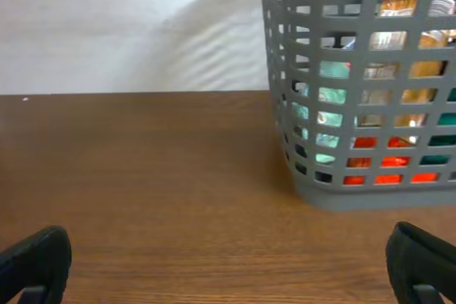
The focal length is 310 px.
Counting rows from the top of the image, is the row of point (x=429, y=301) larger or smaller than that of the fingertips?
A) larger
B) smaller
A
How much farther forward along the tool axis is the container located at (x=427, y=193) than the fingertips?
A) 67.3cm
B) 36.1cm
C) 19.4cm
C
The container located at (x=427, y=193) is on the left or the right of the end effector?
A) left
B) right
B
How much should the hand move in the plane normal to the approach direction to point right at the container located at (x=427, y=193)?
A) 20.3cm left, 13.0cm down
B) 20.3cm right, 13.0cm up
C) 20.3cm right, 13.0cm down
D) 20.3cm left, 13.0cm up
C
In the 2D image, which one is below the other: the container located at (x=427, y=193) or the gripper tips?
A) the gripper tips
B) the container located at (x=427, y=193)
A
